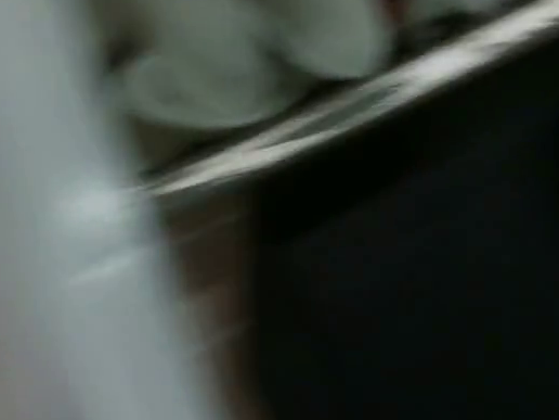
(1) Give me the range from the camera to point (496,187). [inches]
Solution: Close to 15.2 in.
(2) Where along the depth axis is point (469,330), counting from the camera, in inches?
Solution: About 14.5 in.
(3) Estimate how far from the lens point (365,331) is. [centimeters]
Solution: The depth is 35.7 cm.
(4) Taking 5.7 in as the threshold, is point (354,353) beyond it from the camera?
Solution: Yes
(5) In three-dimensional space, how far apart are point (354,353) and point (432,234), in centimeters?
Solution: My estimate is 5.6 cm.
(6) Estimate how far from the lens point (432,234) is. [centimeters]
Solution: It's roughly 37.3 cm from the lens.
